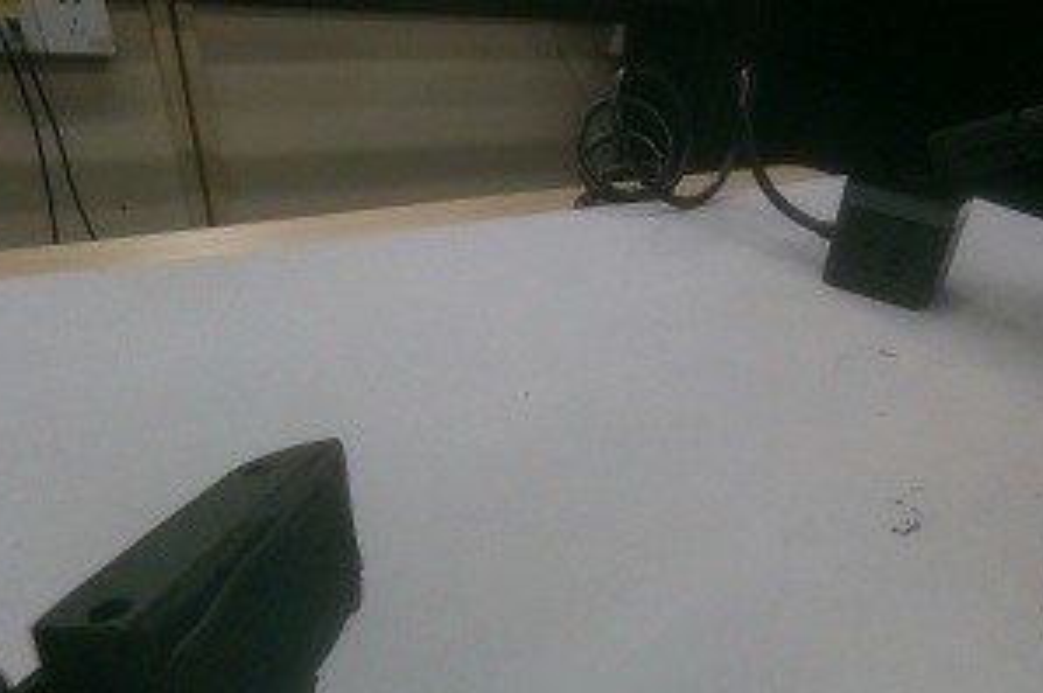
<question>How wide is the block @ column 894, row 246, for grasping purposes? A rough figure will do.</question>
<answer>62 millimeters</answer>
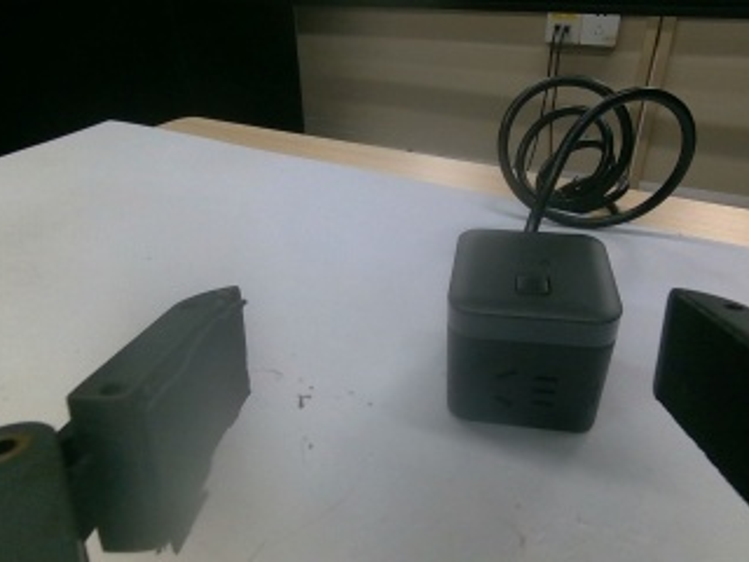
<question>How wide is the cube @ column 534, row 329, for grasping purposes? A rough figure will do.</question>
<answer>57 millimeters</answer>
